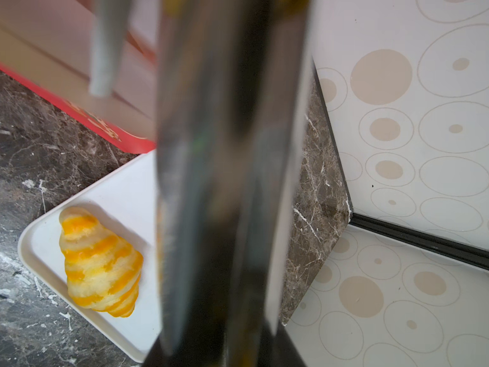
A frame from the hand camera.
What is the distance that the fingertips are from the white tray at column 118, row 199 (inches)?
About 9.1 inches
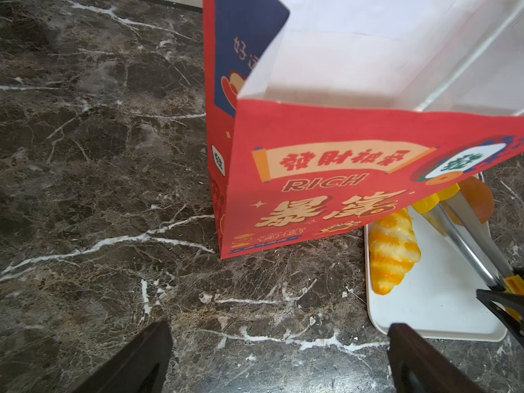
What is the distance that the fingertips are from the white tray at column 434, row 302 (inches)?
About 15.7 inches
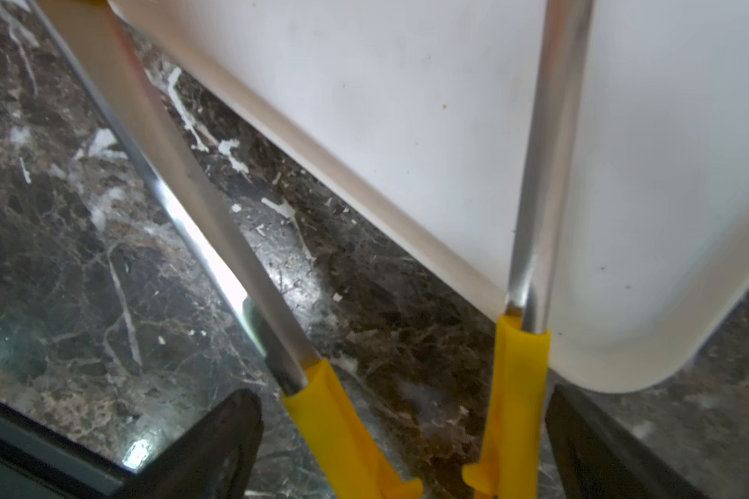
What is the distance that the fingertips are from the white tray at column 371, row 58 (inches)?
About 4.5 inches
